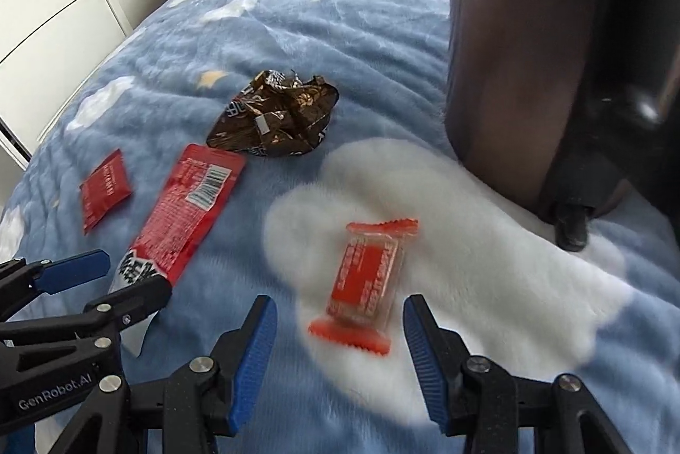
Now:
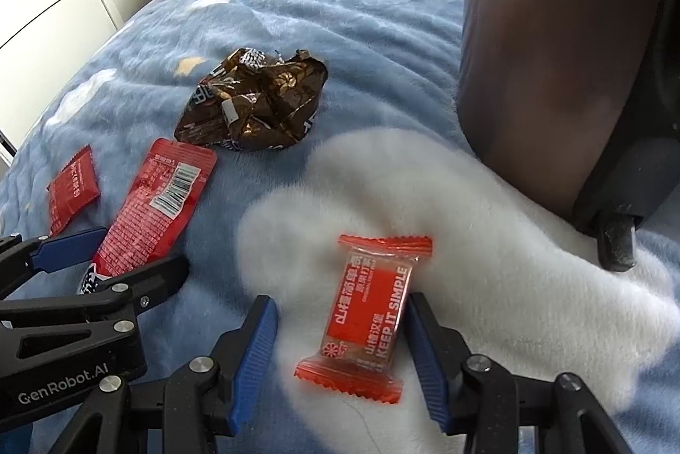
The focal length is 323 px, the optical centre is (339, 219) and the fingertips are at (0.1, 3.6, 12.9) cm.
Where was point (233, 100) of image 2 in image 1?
[265, 116]
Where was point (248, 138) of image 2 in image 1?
[274, 146]
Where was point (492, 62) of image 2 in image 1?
[472, 71]
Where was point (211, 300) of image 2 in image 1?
[237, 276]
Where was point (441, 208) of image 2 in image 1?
[428, 198]
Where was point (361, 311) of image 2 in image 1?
[356, 279]
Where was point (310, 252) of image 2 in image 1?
[324, 234]
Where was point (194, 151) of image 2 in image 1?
[224, 155]
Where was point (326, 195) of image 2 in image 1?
[336, 190]
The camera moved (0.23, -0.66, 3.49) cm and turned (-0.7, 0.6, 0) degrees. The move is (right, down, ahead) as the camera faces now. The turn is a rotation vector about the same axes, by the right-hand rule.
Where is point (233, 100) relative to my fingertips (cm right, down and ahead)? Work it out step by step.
Same point in image 1: (265, 116)
Lens distortion: too large to triangulate
Estimated depth ≈ 11.8 cm
Right of the camera ≈ -4.2 cm
Down from the camera ≈ -4.7 cm
Offset = (right, down, depth) − fingertips = (-4.2, -4.7, 11.8) − (0.1, 3.6, 12.9) = (-4.3, -8.3, -1.1) cm
If I closed now, would that point be between the fingertips? no
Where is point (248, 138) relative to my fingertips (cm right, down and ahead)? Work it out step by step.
Same point in image 1: (274, 146)
Lens distortion: too large to triangulate
Estimated depth ≈ 14.5 cm
Right of the camera ≈ -4.3 cm
Down from the camera ≈ -3.8 cm
Offset = (right, down, depth) − fingertips = (-4.3, -3.8, 14.5) − (0.1, 3.6, 12.9) = (-4.4, -7.4, 1.6) cm
If I closed now, would that point be between the fingertips? no
